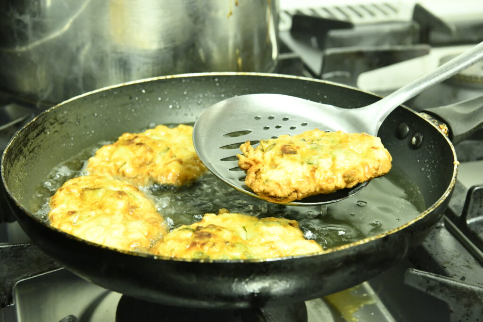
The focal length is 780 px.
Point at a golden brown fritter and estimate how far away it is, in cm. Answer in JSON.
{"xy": [237, 238], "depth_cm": 39.6}
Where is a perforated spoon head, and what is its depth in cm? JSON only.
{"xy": [255, 128], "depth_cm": 47.2}
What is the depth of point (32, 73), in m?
0.520
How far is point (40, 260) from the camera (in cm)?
43.4
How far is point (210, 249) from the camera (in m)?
0.380
